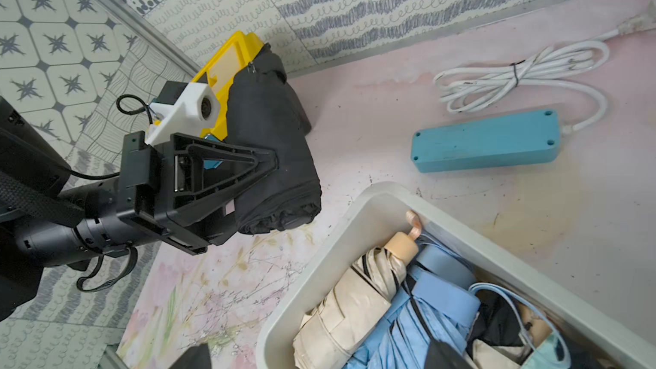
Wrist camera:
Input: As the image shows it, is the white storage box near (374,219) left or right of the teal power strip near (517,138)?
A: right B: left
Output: B
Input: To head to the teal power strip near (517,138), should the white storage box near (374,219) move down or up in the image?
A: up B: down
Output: A
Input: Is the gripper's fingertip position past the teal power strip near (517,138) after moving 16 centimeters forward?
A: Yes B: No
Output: B
